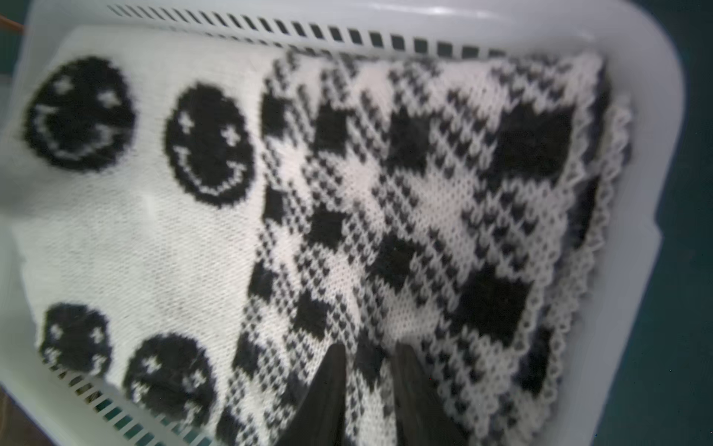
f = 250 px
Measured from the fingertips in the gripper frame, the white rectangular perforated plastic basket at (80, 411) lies 18 centimetres to the left, 8 centimetres down and 3 centimetres forward.
